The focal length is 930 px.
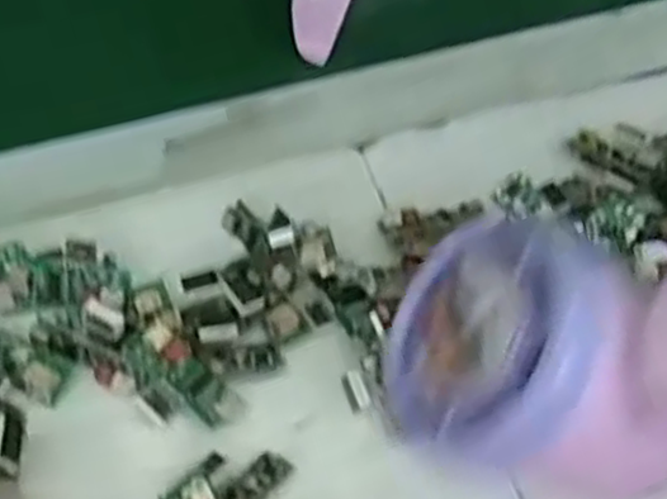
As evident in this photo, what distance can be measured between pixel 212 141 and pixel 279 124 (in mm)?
28

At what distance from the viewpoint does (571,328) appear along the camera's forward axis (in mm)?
180

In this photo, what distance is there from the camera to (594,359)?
7.12 inches

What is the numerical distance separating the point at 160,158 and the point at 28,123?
0.567 metres

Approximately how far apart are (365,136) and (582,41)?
118mm

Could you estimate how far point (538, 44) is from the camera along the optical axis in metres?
0.414

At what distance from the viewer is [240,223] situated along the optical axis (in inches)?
13.34

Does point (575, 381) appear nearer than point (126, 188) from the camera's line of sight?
Yes

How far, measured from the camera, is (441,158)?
0.367 meters

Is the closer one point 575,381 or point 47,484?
point 575,381

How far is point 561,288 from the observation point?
18.3 cm

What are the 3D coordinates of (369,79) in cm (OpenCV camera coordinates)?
(1.6, -7.4, 40.3)

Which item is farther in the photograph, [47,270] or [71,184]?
[71,184]

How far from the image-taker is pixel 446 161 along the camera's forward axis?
14.43 inches

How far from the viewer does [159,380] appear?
299 mm

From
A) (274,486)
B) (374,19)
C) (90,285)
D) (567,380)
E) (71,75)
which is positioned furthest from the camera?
(71,75)

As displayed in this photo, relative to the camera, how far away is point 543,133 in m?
0.372

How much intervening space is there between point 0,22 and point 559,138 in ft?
2.169

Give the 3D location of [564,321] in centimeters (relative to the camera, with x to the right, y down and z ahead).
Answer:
(4.6, 1.4, 18.0)

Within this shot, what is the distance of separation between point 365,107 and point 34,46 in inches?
23.59

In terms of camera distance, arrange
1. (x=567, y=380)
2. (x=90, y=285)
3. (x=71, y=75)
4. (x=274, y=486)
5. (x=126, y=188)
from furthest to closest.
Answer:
(x=71, y=75)
(x=126, y=188)
(x=90, y=285)
(x=274, y=486)
(x=567, y=380)

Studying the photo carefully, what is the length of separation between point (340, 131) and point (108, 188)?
94 millimetres

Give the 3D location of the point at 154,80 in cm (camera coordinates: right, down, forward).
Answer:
(-17.5, -16.8, 95.1)
